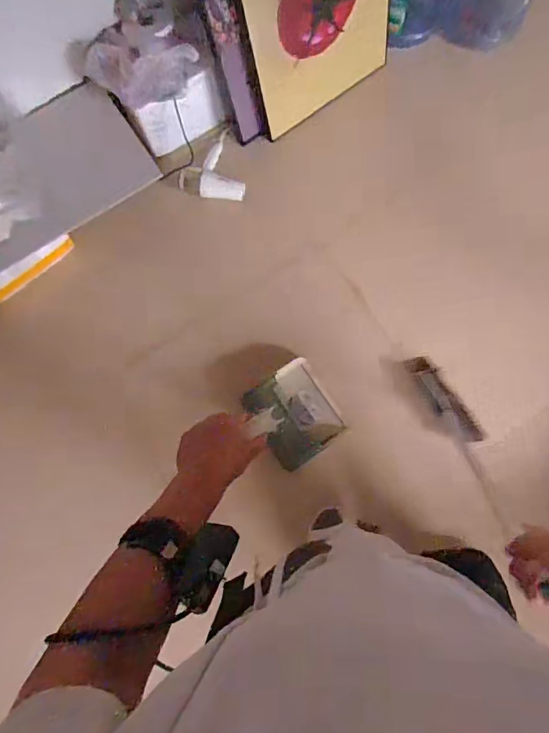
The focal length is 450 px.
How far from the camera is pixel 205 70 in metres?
1.407

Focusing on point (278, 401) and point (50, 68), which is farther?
point (50, 68)

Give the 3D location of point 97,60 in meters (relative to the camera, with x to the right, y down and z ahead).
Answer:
(-0.511, -0.885, 1.347)

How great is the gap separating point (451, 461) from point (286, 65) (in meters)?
1.303

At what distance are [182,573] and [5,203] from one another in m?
1.336

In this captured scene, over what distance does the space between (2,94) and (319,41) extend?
961 mm

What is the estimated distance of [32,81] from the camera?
1.474 metres

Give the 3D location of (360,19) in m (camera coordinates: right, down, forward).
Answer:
(0.270, -1.084, 1.436)

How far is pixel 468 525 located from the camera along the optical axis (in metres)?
1.285

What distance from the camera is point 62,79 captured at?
1.524m

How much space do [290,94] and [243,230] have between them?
0.449 m

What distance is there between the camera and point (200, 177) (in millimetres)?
1495

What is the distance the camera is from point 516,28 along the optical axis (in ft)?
4.973

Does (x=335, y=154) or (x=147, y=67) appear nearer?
(x=147, y=67)

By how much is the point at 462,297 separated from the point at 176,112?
3.350 feet

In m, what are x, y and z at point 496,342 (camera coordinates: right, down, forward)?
(0.622, -0.067, 1.260)

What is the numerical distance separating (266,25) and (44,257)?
945mm

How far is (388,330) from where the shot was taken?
58.15 inches

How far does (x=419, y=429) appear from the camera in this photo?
1384mm

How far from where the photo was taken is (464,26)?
1501mm

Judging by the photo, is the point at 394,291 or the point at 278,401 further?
the point at 394,291
